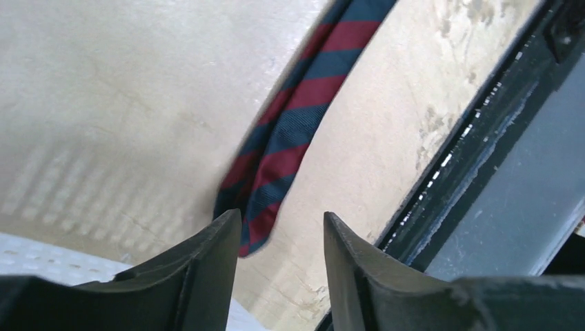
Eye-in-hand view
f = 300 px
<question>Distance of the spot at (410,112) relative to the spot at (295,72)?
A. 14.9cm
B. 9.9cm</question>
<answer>A.</answer>
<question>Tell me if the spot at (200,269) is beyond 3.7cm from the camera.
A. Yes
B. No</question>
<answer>A.</answer>
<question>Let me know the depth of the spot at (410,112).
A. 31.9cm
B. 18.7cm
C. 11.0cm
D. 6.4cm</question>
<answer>A.</answer>
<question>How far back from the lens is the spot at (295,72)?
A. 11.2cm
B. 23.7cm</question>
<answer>B.</answer>
